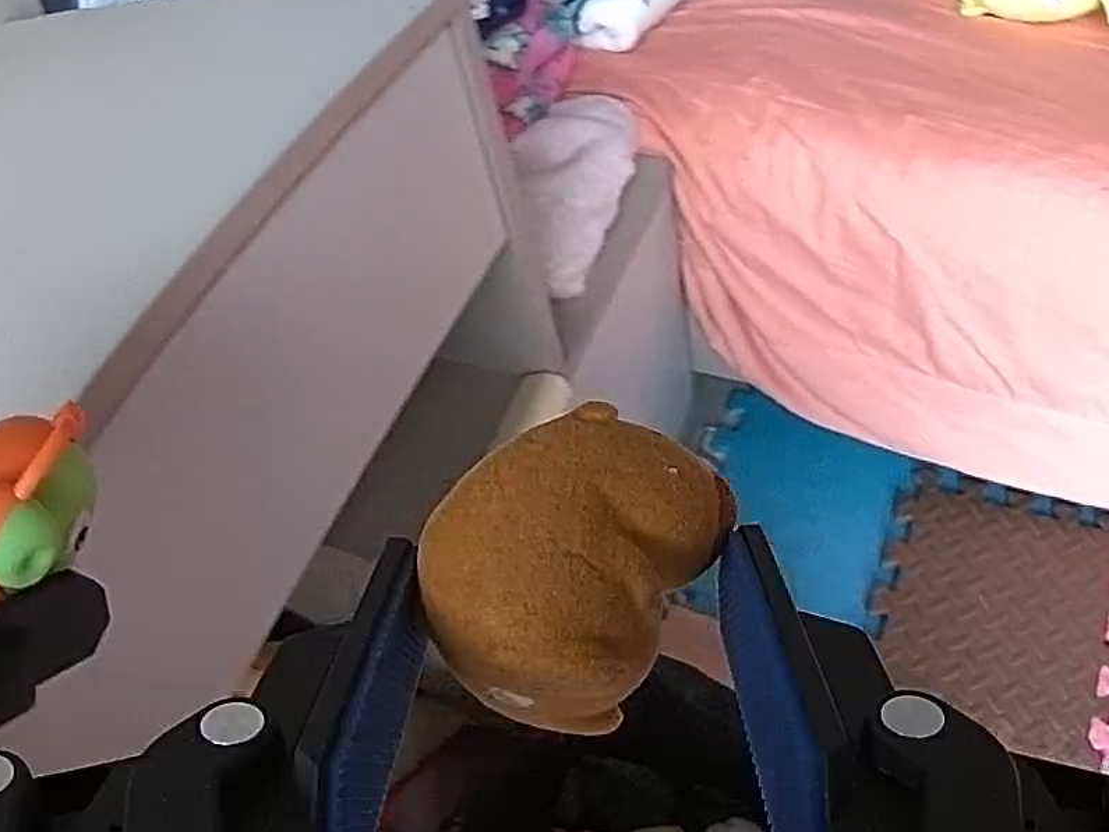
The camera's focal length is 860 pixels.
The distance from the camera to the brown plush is 4in.
